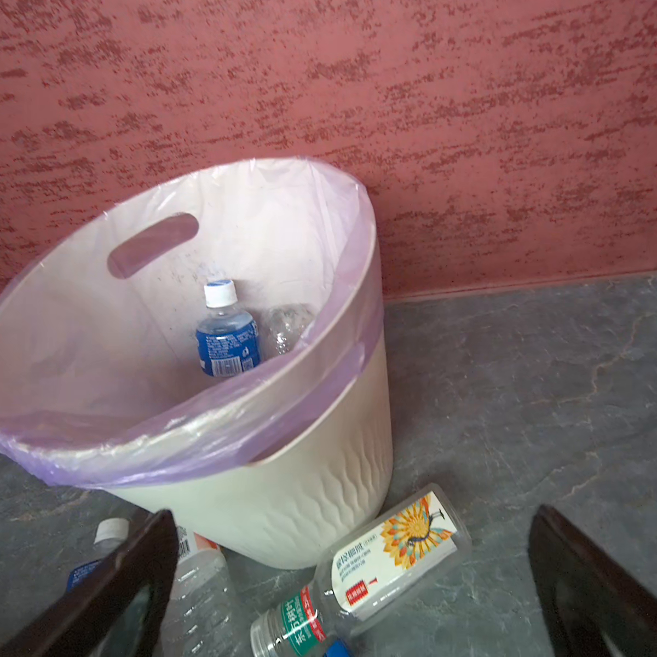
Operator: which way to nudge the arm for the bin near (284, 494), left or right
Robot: left
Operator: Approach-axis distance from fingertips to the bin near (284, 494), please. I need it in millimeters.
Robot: 102 millimeters
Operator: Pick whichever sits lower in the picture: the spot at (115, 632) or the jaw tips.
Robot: the spot at (115, 632)
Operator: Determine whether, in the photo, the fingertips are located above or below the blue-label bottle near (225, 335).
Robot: below
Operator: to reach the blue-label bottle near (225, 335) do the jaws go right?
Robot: no
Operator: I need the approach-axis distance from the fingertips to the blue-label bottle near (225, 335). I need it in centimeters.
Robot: 27 centimeters
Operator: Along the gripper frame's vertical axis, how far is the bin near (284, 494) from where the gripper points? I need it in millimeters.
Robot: 112 millimeters down
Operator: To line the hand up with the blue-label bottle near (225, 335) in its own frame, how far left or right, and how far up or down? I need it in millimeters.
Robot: 122 millimeters to the left, 97 millimeters down
